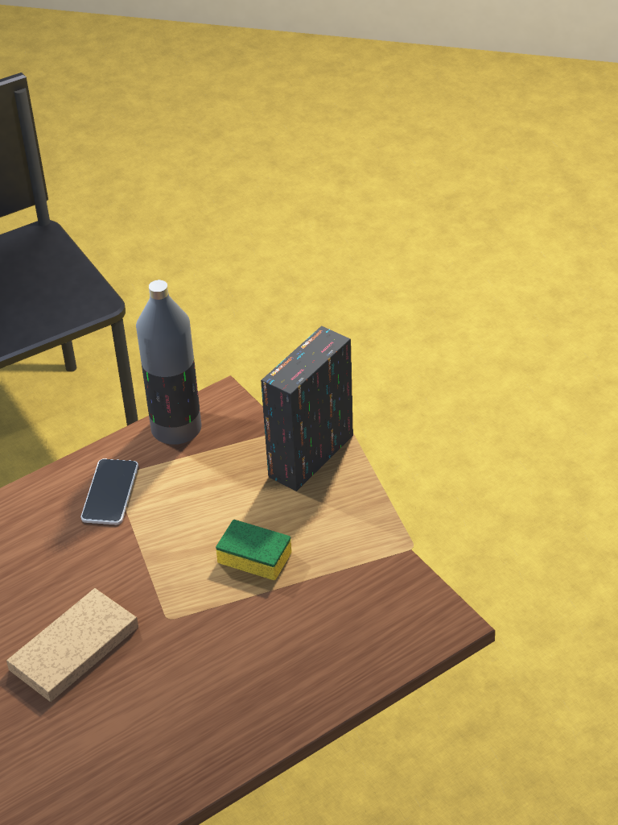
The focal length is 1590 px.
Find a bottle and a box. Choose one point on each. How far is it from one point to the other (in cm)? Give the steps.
Bottle: pixel (168, 368), depth: about 259.8 cm
Box: pixel (72, 644), depth: about 237.5 cm
Offset in the image plane: about 43.7 cm
Depth offset = 259.8 - 237.5 = 22.3 cm
Total distance = sqrt(offset in the image plane^2 + depth offset^2) = sqrt(43.7^2 + 22.3^2) = 49.1 cm
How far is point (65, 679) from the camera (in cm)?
233.3
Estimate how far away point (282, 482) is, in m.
2.63
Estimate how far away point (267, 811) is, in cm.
308.0
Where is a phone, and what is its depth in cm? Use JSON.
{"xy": [109, 491], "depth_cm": 262.8}
